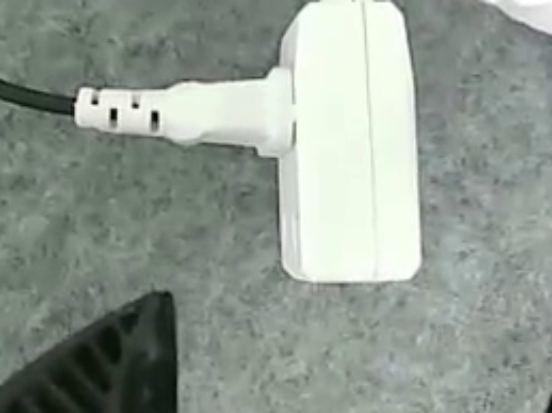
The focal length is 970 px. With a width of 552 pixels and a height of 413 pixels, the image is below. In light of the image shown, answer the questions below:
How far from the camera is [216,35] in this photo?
0.624 ft

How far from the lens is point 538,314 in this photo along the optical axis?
7.81 inches

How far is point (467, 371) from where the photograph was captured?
0.196 meters

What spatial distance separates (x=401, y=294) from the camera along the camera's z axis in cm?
19.5

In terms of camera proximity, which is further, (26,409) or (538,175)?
(538,175)

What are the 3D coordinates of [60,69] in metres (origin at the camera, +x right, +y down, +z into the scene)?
(-0.042, -0.027, 0.186)

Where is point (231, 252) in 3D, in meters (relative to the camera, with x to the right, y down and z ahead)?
(-0.009, 0.009, 0.190)

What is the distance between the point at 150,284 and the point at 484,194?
69mm

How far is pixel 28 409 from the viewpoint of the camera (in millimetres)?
104

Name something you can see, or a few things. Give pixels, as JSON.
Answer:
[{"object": "outlet block", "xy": [350, 154]}]

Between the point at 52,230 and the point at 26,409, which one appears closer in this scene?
the point at 26,409

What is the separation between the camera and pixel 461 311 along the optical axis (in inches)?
7.73

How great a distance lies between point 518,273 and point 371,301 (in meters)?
0.031

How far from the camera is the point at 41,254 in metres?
0.185

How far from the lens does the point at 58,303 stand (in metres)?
0.185
